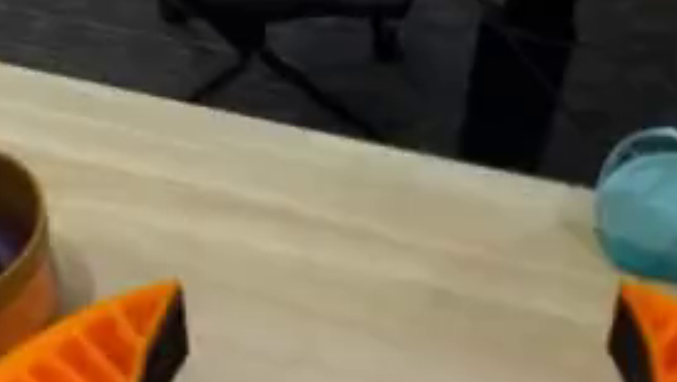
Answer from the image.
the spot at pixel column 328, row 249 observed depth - 27.1 inches.
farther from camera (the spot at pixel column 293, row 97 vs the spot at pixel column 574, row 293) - The spot at pixel column 293, row 97.
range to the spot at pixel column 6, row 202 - 25.0 inches.
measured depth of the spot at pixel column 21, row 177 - 23.9 inches.
